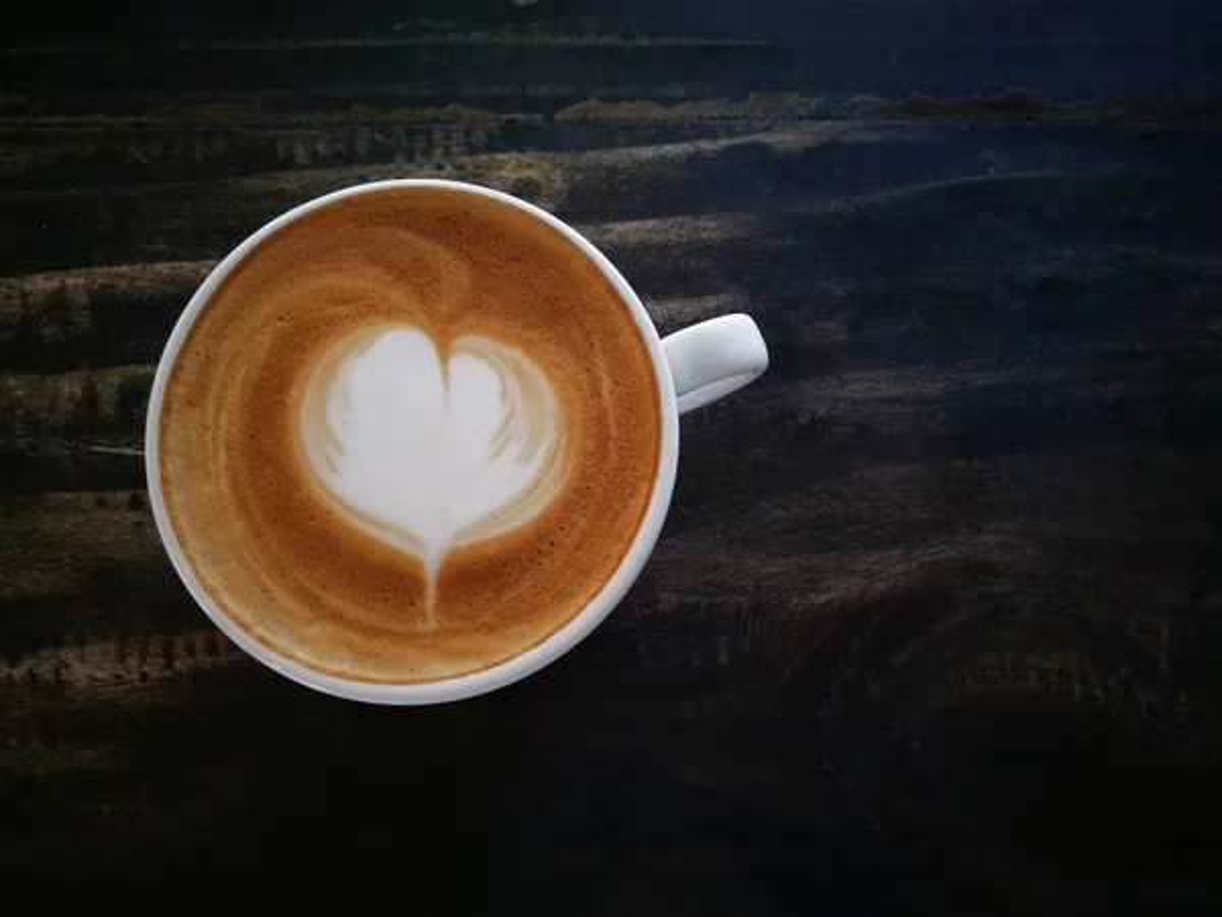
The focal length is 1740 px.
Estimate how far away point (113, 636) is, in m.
0.365
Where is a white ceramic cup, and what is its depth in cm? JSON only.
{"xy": [683, 388], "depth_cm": 34.0}
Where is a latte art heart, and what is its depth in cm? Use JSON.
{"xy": [432, 439], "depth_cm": 32.3}
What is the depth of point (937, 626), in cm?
37.4
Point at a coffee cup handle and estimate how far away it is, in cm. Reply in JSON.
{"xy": [713, 359], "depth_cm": 33.7}
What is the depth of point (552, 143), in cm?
39.1
